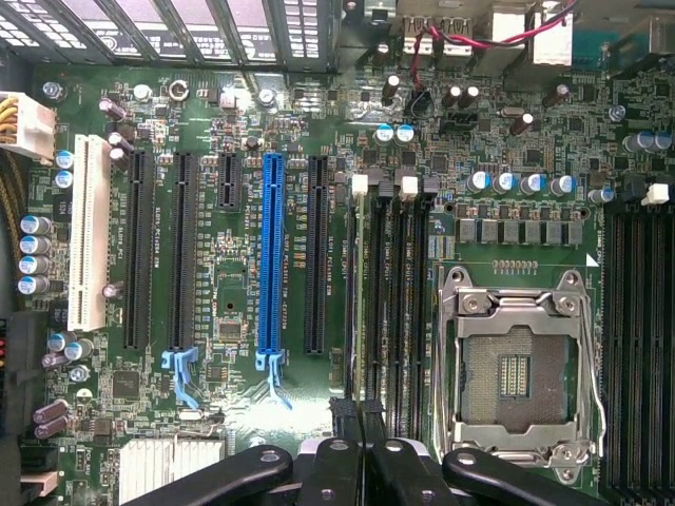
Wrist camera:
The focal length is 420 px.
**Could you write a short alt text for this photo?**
A black gripper reaches towards the memory slots on a green computer motherboard, seen from above.

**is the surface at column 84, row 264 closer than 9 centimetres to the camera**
no

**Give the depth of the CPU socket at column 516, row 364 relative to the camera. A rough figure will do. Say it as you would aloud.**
twenty centimetres

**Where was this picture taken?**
It looks down into an open computer case, at the circuit board inside.

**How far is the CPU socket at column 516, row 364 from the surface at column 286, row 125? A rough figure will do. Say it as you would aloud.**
sixteen centimetres

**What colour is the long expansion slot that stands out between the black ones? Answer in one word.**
Blue

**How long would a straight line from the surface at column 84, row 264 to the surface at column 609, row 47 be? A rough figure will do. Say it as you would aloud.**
twenty-six centimetres

